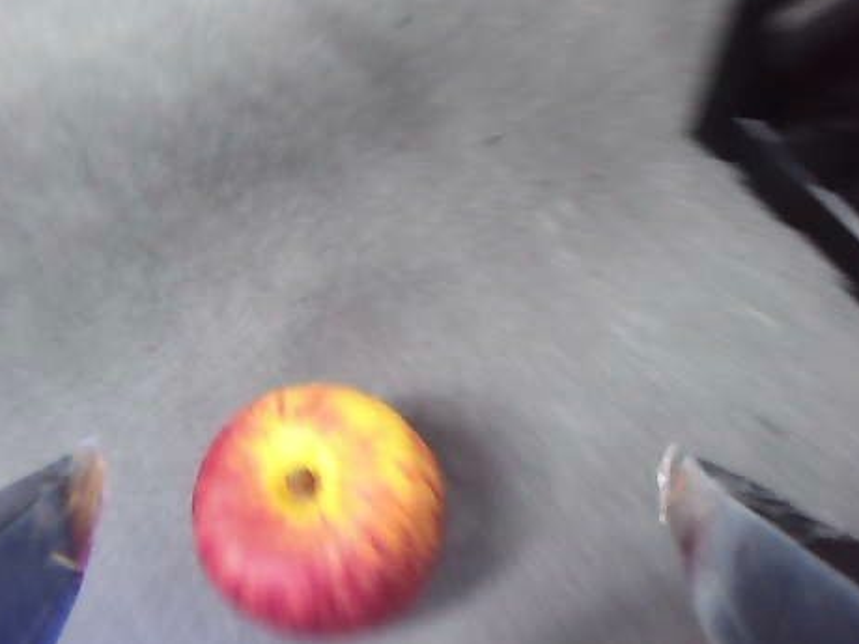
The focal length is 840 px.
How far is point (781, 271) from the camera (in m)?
0.305
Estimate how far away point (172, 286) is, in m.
0.336
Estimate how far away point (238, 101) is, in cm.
37.1
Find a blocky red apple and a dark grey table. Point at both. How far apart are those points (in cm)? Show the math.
Blocky red apple: at (318, 508), depth ≈ 22.3 cm
Dark grey table: at (337, 144), depth ≈ 35.4 cm
Gap across the image ≈ 12.2 cm
Depth gap = 35.4 - 22.3 = 13.1 cm
Distance = sqrt(gap across the image^2 + depth gap^2) = sqrt(12.2^2 + 13.1^2) = 17.9 cm
